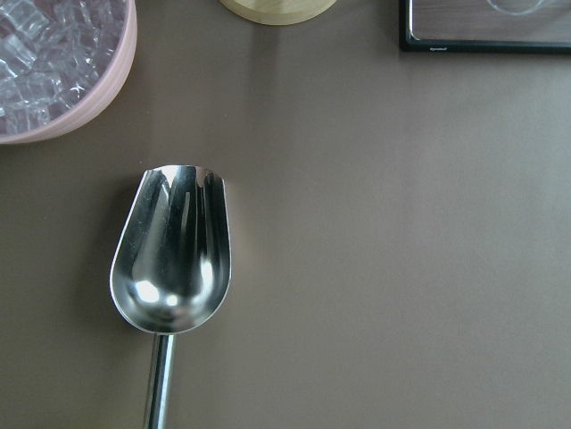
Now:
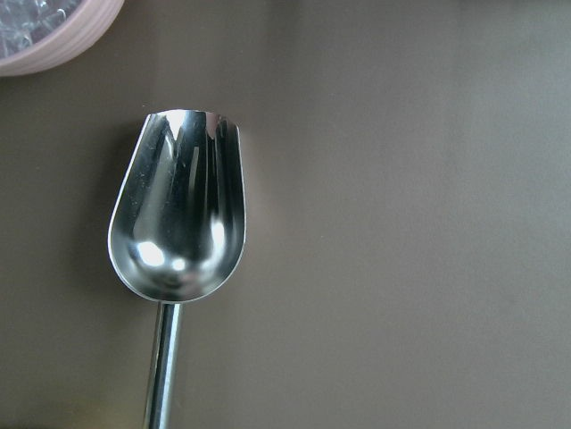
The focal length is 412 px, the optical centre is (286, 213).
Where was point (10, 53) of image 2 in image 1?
[31, 124]
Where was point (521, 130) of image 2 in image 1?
[465, 175]
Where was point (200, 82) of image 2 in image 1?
[190, 141]
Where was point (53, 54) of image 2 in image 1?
[68, 126]
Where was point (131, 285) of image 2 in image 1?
[130, 319]
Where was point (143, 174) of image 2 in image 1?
[140, 222]
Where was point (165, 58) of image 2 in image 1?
[160, 122]
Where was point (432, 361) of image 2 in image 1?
[400, 381]
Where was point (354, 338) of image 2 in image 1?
[330, 362]
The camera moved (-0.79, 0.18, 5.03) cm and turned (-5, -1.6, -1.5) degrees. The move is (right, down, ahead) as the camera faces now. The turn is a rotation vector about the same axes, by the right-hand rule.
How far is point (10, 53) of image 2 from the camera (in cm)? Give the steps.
In image 1: (31, 124)
Lens distortion: small
With the camera's turn undone = (31, 124) rotated by (5, 1.6, 1.5) degrees = (44, 81)
Shift in x = 44 - 10 = 34 px
Pixels from centre = 44 - 286 = -242 px
Depth = (focal length · move right - pixels from centre · move ahead) / shift = (412 · (-0.79) - (-242) · 5.03) / 34 = (-325.48 - (-1217.26)) / 34 = 891.78 / 34 = 26.2 cm
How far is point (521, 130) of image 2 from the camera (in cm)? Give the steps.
In image 1: (465, 175)
Lens distortion: small
With the camera's turn undone = (465, 175) rotated by (5, 1.6, 1.5) degrees = (482, 143)
Shift in x = 482 - 521 = -39 px
Pixels from centre = 482 - 286 = 196 px
Depth = (focal length · move right - pixels from centre · move ahead) / shift = (412 · (-0.79) - 196 · 5.03) / (-39) = (-325.48 - 985.88) / (-39) = -1311.36 / (-39) = 33.6 cm
